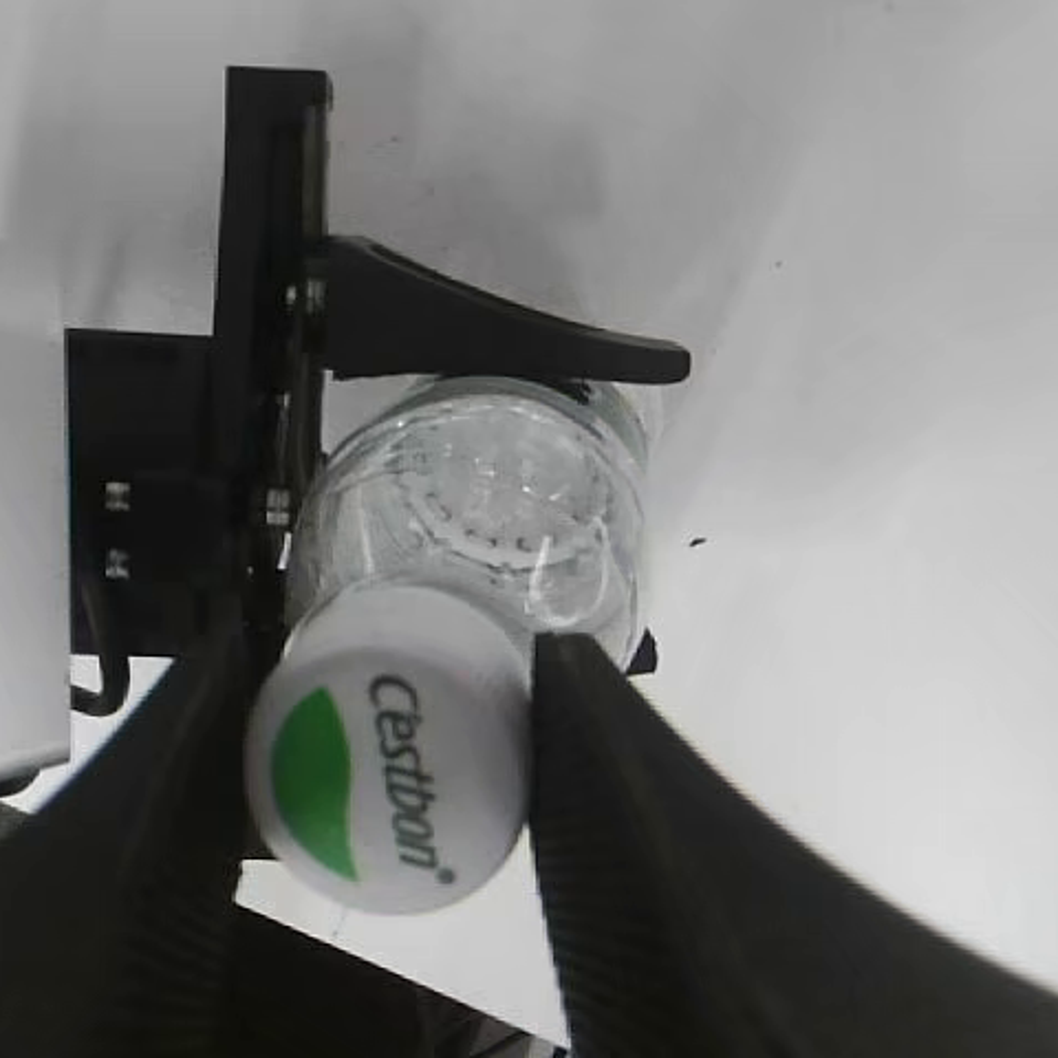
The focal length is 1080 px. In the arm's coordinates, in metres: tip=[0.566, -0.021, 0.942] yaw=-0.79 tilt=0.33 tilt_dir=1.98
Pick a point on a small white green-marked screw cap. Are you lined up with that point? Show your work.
Small white green-marked screw cap: at (384, 765)
Spot straight below the gripper: (394, 715)
Offset right in the image ≈ 0.004 m
Offset up in the image ≈ 0.004 m
Image right, in the arm's axes = (cos(yaw), sin(yaw)) = (cos(-0.79), sin(-0.79)) = (0.704, -0.710)
Image up, in the arm's axes = (-sin(yaw), cos(yaw)) = (0.710, 0.704)
Move = offset right * image right + offset up * image up = 0.004 * (0.704, -0.710) + 0.004 * (0.710, 0.704) = (0.006, 0.000) m
New position = tip + move = (0.566, -0.021) + (0.006, 0.000) = (0.572, -0.021) m
Length of the move = sqrt(0.006^2 + 0.000^2) = 0.006 m
Lined up (within 0.02 m)? 0.006 < 0.02, so yes
